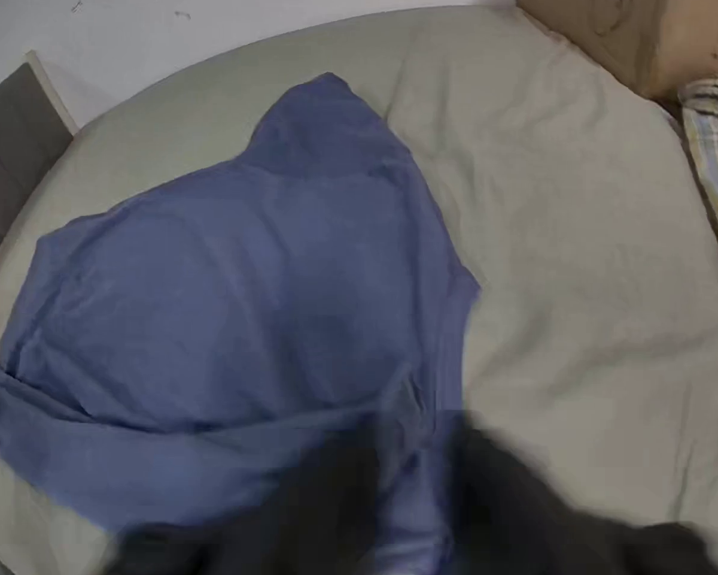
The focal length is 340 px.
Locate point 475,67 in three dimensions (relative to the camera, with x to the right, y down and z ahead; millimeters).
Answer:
(164, -331, 418)

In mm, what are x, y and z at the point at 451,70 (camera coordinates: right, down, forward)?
(126, -321, 421)

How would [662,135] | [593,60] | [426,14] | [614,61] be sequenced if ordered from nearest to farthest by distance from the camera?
1. [662,135]
2. [614,61]
3. [593,60]
4. [426,14]

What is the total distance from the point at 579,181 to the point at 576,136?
8.3 cm

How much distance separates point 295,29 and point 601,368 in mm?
1010

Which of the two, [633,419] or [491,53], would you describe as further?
[491,53]

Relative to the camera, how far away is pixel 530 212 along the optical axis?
0.832 feet

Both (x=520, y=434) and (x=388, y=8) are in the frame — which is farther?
(x=388, y=8)

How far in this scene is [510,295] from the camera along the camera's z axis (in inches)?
8.64

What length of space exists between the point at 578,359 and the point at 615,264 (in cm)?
9.1

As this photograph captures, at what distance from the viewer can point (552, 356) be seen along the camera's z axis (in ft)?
0.623

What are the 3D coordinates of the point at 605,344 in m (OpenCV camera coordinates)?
(0.162, 0.040, 0.184)

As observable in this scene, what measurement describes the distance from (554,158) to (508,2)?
0.790 m

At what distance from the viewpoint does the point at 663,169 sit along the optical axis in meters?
0.248

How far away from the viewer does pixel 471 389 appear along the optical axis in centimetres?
19.1

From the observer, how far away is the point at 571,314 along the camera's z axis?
201 millimetres

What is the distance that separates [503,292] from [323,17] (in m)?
0.909

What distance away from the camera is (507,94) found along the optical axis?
14.22 inches

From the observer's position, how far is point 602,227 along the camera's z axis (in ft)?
0.757

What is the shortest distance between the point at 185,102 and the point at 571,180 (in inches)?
27.93

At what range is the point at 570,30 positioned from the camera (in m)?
0.465

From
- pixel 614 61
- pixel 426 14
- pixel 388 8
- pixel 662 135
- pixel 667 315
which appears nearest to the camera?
pixel 667 315

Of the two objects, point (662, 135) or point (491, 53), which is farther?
point (491, 53)
